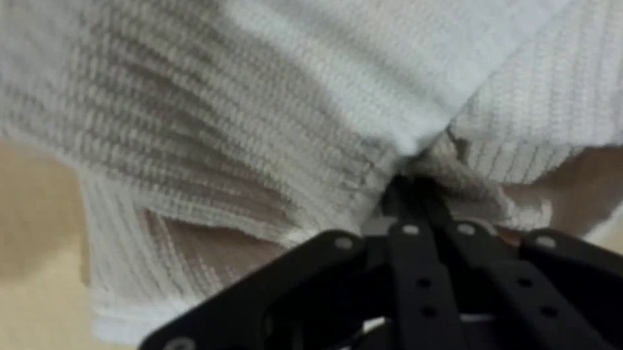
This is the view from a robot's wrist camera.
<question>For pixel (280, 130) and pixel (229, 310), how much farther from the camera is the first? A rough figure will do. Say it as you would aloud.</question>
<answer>six centimetres</answer>
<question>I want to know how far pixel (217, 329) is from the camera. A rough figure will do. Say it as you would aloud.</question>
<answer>nine centimetres</answer>
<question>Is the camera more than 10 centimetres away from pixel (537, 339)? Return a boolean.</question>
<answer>false</answer>
